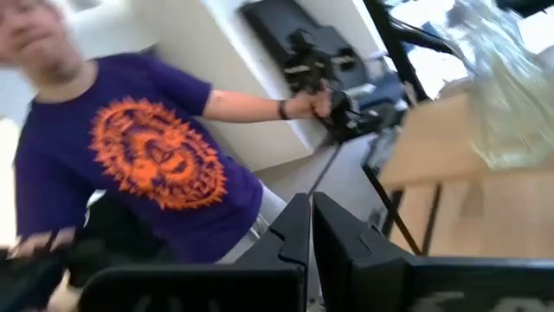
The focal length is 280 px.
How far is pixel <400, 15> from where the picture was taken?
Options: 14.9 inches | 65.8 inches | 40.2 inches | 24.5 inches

24.5 inches

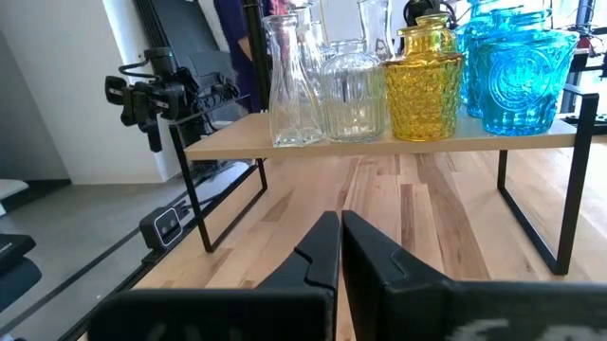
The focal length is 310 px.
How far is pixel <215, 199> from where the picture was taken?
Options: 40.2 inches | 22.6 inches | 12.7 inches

22.6 inches

